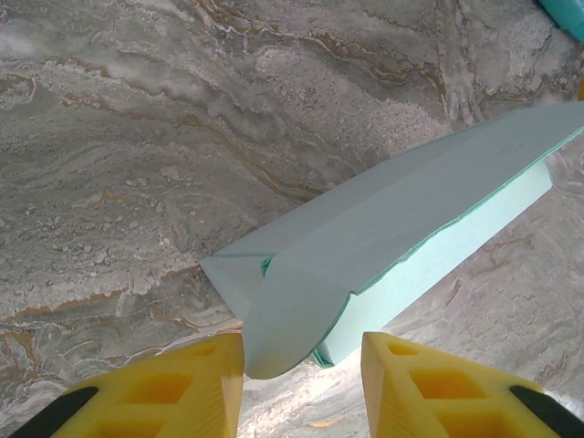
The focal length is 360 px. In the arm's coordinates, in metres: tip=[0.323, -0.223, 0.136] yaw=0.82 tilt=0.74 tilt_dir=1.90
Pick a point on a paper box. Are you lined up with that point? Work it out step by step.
Paper box: pixel (321, 277)
Where the gripper would land if it went straight down: (301, 354)
Error right in the image ~ 0.002 m
Error up in the image ~ 0.020 m
Image right, in the arm's axes = (cos(yaw), sin(yaw)) = (cos(0.82), sin(0.82)) = (0.682, 0.731)
Image up, in the arm's axes = (-sin(yaw), cos(yaw)) = (-0.731, 0.682)
Move = error right * image right + error up * image up = 0.002 * (0.682, 0.731) + 0.020 * (-0.731, 0.682) = (-0.013, 0.015) m
Target = tip + move = (0.323, -0.223) + (-0.013, 0.015) = (0.310, -0.208) m
Distance to move = sqrt((-0.013)**2 + 0.015**2) = 0.01985 m
Lined up (within 0.02 m)? 0.01985 < 0.02, so yes
